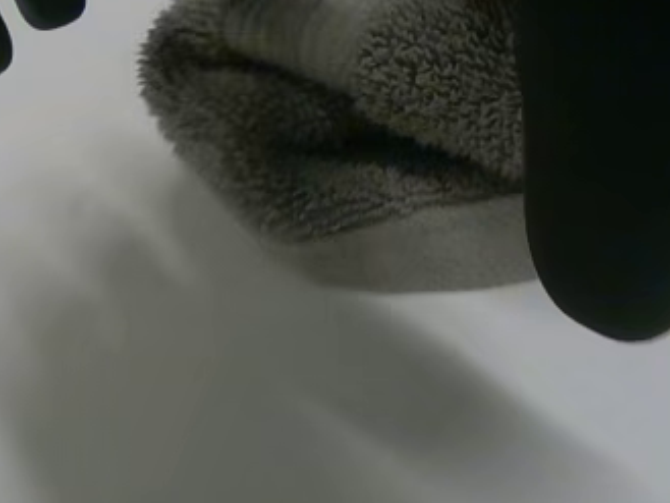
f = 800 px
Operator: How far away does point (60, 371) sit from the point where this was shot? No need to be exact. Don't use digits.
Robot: three hundred twenty-six millimetres
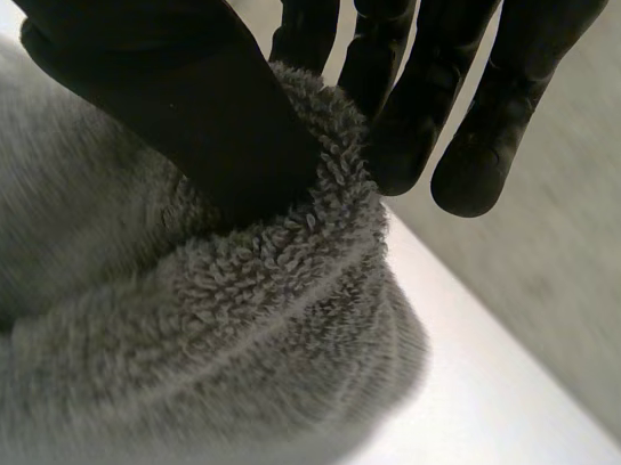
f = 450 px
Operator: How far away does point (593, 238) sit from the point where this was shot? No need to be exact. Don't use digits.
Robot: five hundred forty-seven millimetres
